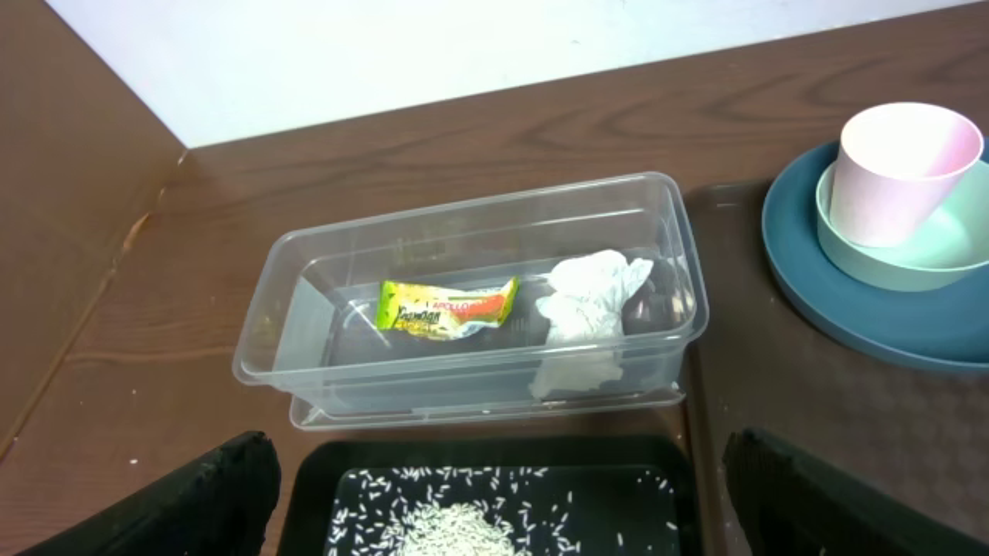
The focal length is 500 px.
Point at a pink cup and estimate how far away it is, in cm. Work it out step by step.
Position in the image: (912, 141)
Edges: (846, 123), (936, 206)
Apparent size = √((936 - 846)² + (206 - 123)²) = 122 px
True size ≈ 7.8 cm
Distance = focal length × true size / apparent size = 500 × 7.8 / 122 = 32.0 cm
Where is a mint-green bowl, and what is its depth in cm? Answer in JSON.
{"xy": [946, 244], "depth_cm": 36.5}
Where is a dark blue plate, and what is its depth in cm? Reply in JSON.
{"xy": [921, 331], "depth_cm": 34.2}
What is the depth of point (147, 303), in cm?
56.3
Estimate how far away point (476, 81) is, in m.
0.621
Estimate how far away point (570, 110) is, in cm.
57.4
